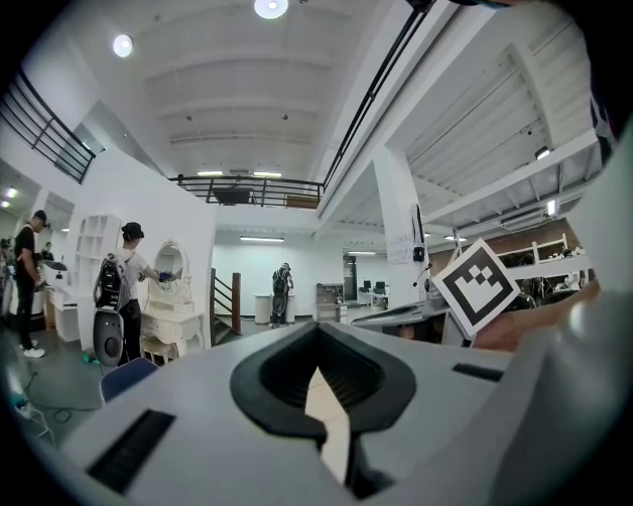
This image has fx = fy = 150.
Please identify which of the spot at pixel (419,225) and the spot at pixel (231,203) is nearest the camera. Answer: spot at pixel (419,225)
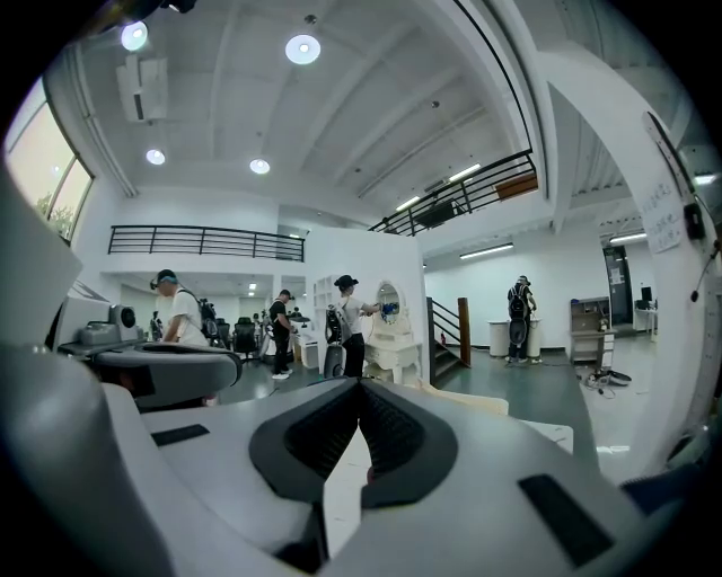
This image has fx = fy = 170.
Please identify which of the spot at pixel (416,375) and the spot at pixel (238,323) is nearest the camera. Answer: spot at pixel (416,375)
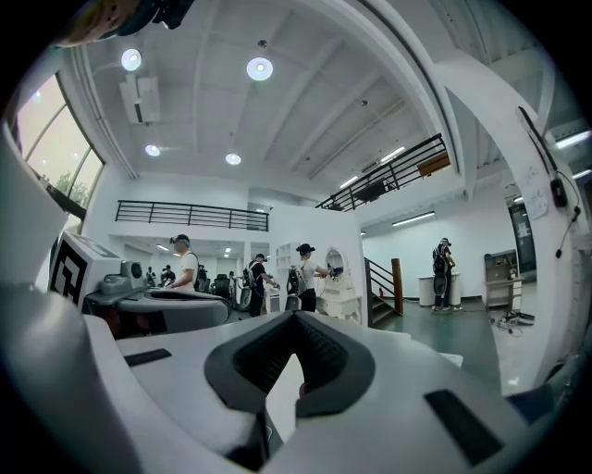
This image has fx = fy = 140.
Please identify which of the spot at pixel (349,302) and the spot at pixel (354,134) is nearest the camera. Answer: spot at pixel (349,302)
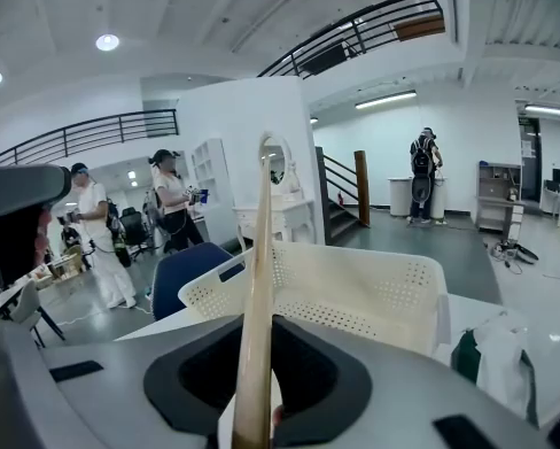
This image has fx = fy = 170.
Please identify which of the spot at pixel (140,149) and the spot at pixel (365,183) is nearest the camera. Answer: spot at pixel (365,183)
